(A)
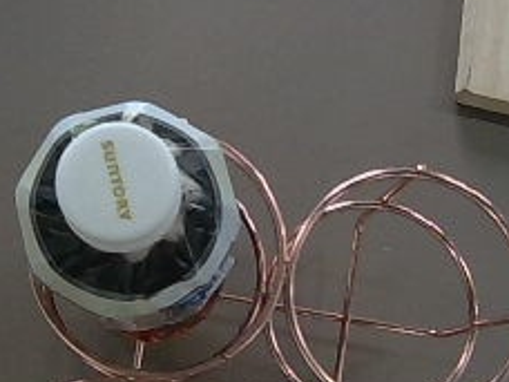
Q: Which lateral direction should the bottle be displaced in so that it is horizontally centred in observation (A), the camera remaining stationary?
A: Right
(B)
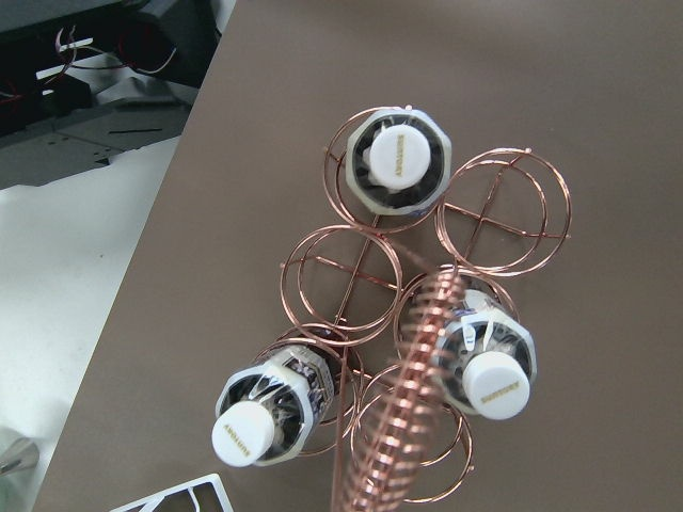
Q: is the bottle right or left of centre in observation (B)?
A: Right
